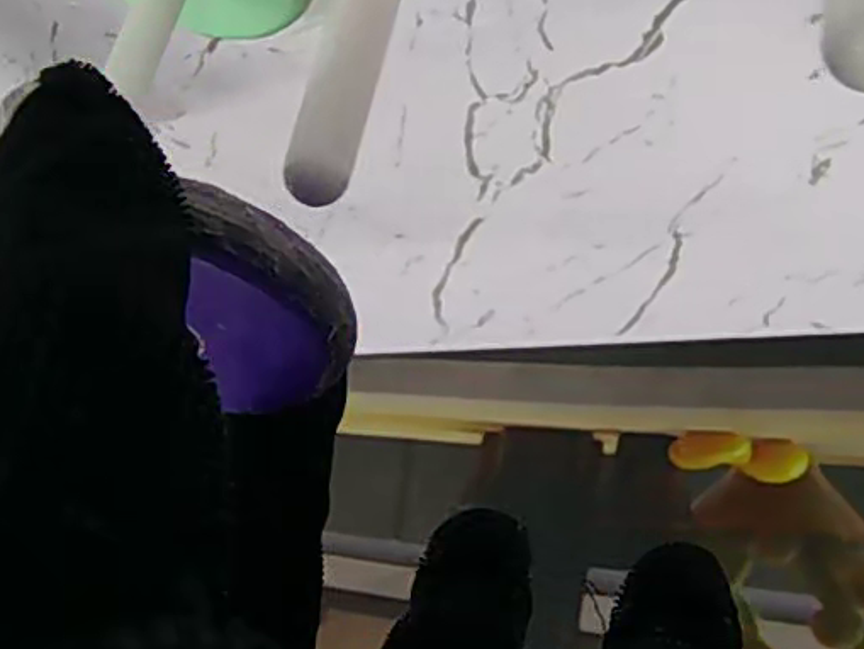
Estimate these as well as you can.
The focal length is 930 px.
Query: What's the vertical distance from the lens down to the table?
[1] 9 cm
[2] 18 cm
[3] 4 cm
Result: [2]
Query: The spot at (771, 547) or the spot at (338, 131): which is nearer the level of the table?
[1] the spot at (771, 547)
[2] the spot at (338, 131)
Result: [1]
